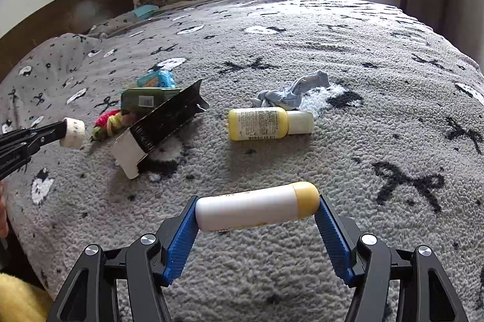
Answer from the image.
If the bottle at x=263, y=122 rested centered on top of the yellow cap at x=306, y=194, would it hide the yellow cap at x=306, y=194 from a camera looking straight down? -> yes
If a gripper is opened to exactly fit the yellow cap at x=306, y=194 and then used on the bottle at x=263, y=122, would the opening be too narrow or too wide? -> too narrow
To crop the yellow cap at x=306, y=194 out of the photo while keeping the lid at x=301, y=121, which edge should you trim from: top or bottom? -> bottom
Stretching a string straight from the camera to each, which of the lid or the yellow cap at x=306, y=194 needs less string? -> the yellow cap
